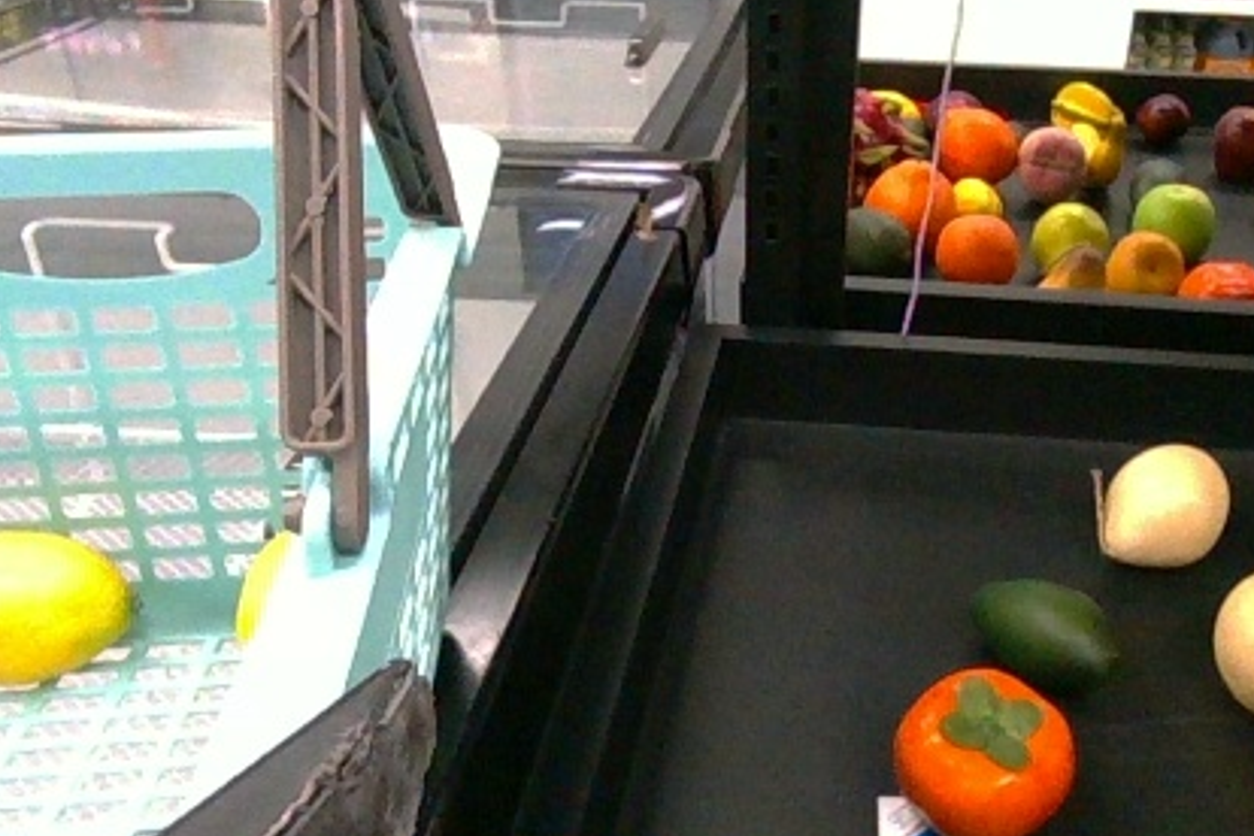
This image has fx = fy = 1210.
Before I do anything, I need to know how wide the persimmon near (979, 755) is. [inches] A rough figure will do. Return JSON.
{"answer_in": 3}
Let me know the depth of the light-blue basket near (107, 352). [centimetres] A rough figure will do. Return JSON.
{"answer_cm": 45}
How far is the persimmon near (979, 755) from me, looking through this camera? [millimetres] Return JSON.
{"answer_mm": 576}
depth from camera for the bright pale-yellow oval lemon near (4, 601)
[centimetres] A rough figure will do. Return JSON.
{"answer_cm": 43}
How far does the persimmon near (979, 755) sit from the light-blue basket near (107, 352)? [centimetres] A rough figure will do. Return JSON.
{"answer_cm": 41}
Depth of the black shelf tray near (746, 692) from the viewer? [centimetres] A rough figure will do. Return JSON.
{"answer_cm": 69}
